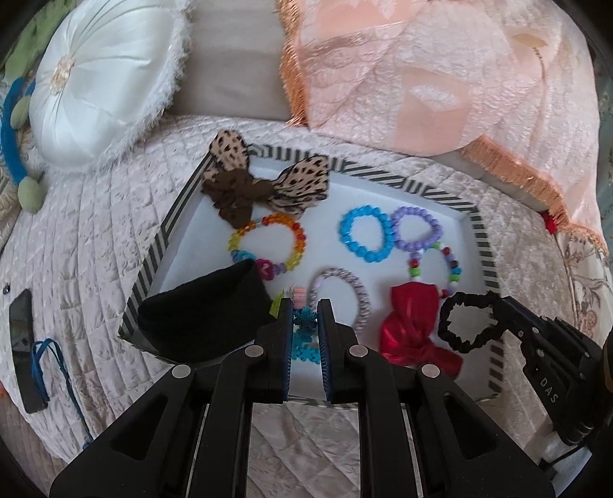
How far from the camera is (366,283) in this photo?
0.209 meters

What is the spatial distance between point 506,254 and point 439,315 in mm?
199

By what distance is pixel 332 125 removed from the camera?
0.321 meters

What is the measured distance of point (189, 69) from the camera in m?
0.282

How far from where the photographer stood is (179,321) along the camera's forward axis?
0.438ft

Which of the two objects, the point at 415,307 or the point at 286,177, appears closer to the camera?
the point at 415,307

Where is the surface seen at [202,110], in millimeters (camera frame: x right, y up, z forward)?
(-188, 262, 356)

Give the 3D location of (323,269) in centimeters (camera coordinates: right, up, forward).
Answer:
(1.8, -1.6, 21.0)

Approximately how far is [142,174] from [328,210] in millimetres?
252

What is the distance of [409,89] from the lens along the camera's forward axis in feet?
0.814

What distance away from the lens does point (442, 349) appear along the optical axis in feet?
0.565

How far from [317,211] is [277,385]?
19.5 centimetres

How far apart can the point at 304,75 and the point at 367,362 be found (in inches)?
13.51

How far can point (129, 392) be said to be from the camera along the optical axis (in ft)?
0.444

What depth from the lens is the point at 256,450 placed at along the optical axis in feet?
0.427

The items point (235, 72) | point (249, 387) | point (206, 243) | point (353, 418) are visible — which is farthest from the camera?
point (235, 72)

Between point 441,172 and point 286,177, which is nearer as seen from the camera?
point 286,177
